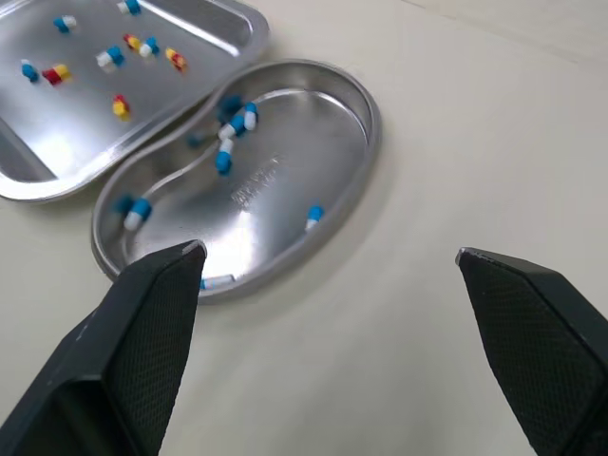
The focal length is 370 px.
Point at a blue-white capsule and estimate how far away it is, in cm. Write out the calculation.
Position in the image: (140, 211)
Edge pixels: (127, 230), (148, 200)
Size in the image = √((148 - 127)² + (230 - 200)²) = 37 px
True size ≈ 2.0 cm
Depth = focal length · true size / size in the image = 370 · 2.0 / 37 = 20.0 cm
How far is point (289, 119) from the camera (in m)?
0.24
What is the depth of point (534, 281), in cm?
7.2
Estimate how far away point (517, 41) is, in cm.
26.6
